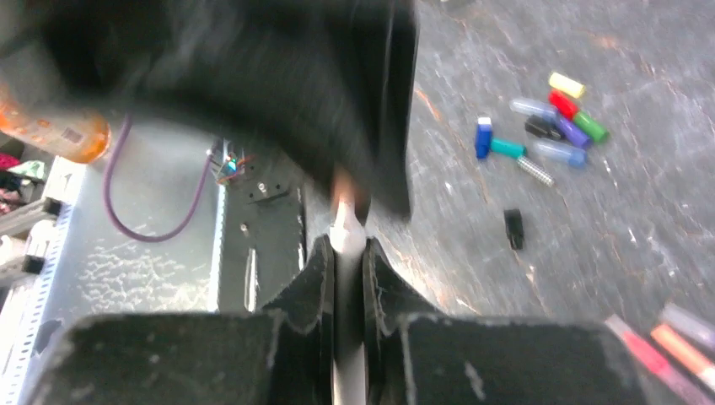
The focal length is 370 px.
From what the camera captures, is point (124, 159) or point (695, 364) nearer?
point (695, 364)

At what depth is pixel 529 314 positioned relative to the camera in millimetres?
284

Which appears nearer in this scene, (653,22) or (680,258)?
(680,258)

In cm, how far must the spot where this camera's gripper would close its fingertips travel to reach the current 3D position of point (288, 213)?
28.4

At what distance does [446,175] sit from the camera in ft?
1.180

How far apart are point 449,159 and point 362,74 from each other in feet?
0.888

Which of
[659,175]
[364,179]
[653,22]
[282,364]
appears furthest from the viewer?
[653,22]

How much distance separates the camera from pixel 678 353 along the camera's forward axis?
23.4cm

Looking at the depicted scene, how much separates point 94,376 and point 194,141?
1.908 ft

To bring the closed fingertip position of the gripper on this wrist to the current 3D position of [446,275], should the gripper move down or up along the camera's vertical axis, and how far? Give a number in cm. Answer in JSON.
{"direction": "down", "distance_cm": 4.7}

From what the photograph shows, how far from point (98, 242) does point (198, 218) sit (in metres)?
0.211

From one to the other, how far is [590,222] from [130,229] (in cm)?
58.2

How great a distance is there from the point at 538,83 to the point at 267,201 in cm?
32.0

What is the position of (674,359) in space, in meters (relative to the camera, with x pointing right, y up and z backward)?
(0.209, -0.102, -0.237)

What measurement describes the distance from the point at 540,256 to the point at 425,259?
9.6cm

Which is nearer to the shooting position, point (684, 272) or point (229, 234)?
point (684, 272)

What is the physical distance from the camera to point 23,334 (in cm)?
55.6

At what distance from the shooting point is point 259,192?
0.450m

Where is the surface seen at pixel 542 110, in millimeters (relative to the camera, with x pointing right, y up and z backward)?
(173, 87, -336)

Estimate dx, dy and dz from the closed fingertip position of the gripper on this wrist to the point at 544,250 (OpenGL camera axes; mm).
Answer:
(156, -21, -147)

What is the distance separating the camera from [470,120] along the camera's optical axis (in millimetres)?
372

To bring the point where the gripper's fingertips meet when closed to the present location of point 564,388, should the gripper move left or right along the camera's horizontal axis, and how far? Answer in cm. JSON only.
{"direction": "right", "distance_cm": 1.9}

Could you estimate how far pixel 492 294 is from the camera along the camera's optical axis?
301 millimetres

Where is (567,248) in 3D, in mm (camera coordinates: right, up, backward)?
(170, -36, -291)

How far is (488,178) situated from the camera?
34.0 cm

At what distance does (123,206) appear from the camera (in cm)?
57.3

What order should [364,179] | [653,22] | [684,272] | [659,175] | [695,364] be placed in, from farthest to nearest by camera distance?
[653,22], [659,175], [684,272], [695,364], [364,179]
